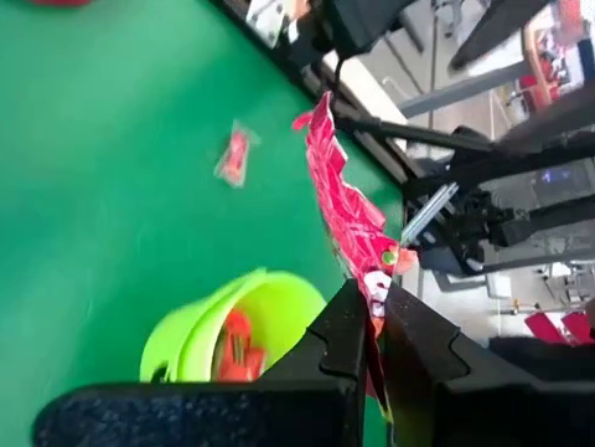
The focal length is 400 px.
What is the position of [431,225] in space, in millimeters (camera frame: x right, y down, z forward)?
(306, 4, 886)

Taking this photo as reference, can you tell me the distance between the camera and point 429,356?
64mm

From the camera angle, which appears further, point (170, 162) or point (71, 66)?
point (170, 162)

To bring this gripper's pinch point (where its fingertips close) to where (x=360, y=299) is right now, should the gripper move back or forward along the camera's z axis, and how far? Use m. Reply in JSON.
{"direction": "back", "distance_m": 0.018}

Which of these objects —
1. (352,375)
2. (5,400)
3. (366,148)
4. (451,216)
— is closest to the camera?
(352,375)

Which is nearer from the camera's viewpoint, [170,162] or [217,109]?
[170,162]

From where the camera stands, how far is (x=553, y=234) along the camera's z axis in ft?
5.410

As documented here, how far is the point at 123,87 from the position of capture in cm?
38.7

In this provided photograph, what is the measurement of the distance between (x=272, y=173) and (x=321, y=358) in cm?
45.9

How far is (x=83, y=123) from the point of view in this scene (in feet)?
1.162

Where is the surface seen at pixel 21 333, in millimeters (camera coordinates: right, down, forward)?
(-191, 77, 296)

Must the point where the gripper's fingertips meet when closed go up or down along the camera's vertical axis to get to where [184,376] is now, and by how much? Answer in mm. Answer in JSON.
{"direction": "down", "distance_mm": 83}

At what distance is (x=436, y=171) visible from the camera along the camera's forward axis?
73.9 cm

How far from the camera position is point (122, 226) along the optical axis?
1.187ft

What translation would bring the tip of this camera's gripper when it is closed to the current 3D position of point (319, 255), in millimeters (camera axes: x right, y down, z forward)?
(11, 24, 448)

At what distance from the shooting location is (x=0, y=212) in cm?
30.1

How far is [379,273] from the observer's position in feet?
0.332

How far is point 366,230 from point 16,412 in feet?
0.988

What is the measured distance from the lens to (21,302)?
0.299m

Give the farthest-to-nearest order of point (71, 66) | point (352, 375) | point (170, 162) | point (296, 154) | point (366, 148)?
point (366, 148), point (296, 154), point (170, 162), point (71, 66), point (352, 375)

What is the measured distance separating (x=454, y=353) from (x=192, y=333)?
25.4 cm

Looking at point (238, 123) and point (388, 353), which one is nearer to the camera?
point (388, 353)

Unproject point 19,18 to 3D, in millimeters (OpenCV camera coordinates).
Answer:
(-215, -160, 334)

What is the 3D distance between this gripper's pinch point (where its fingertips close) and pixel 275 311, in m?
0.290

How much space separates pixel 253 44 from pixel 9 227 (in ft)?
1.181

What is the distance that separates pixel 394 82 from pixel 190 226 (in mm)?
2686

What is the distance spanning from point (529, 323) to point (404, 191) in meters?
3.862
